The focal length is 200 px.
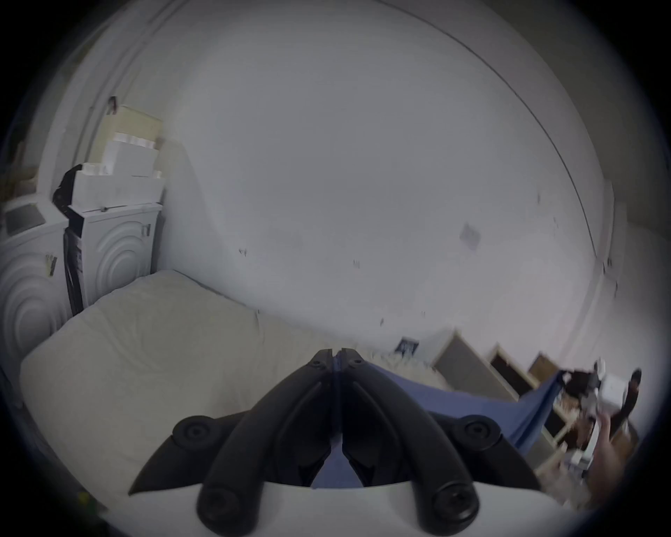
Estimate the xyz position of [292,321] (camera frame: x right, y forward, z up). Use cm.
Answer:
(-27.7, 122.5, -33.4)

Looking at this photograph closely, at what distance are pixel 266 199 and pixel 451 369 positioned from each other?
162.7 cm

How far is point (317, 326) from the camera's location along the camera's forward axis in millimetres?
1246

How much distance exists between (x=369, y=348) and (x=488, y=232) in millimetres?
1219

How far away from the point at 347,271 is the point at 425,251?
0.517 m

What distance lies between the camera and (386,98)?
89.2 centimetres

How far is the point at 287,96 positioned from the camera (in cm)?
85.2

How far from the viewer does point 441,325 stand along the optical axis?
4.399ft

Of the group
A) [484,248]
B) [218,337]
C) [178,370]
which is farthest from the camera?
[484,248]

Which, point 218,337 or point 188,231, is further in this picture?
point 188,231

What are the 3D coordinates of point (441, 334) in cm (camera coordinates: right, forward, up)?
(83.0, 136.3, -51.0)

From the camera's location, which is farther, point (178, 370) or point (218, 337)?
point (218, 337)

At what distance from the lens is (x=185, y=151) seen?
874 millimetres

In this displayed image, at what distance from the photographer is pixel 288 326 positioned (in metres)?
1.084

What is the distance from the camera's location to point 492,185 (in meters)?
1.087

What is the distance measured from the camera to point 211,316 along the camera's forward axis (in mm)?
820

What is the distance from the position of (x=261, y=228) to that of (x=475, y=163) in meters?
1.484

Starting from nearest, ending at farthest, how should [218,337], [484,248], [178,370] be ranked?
[178,370], [218,337], [484,248]

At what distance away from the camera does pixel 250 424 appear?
46 mm

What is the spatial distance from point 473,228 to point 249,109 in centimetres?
164.8

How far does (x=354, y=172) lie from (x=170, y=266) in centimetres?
135.2

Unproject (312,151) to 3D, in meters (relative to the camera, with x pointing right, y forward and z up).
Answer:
(-0.125, 0.969, 0.648)
